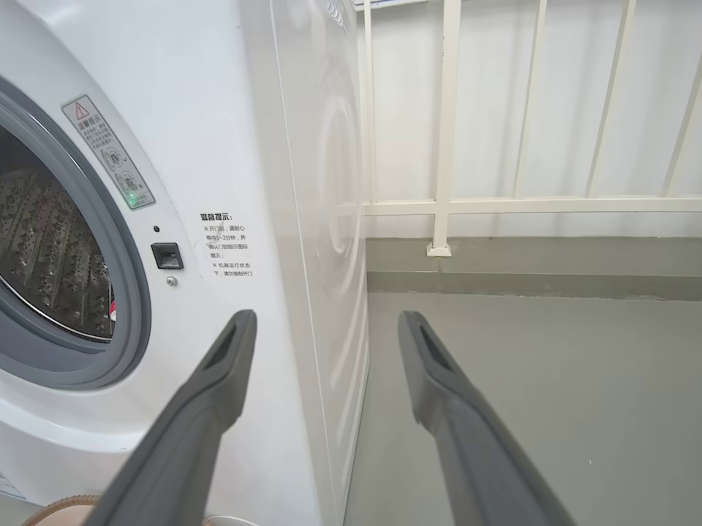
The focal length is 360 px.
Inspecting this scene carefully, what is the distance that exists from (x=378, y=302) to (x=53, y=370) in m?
0.870

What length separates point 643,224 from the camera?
1251 mm

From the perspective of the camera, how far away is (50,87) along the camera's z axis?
23.0 centimetres

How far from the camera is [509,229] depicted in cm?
133.7

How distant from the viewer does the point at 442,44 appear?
1.025 meters

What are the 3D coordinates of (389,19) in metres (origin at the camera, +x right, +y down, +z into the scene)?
(0.109, -0.719, 1.121)

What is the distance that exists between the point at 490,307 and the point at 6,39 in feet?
3.589

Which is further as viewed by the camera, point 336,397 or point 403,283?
point 403,283

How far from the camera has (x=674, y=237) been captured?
124.7 cm

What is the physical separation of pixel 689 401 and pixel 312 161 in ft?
2.863

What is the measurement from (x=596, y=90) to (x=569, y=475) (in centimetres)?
102.7

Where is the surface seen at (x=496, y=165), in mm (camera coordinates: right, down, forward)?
(460, -309, 1219)

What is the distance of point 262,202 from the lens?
226mm

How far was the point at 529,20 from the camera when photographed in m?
1.066

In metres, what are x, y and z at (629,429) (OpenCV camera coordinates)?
(0.508, 0.303, 0.663)

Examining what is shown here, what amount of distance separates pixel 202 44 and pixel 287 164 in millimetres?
86

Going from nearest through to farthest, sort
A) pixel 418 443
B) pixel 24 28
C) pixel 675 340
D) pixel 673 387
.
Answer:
pixel 24 28, pixel 418 443, pixel 673 387, pixel 675 340

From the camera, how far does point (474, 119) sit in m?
1.184

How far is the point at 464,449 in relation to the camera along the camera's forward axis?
66 mm

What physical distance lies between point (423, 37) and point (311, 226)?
105.2cm

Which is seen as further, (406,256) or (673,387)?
(406,256)

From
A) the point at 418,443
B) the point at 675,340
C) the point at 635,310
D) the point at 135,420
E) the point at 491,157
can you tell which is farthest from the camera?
the point at 491,157

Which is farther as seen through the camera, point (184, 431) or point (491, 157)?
point (491, 157)
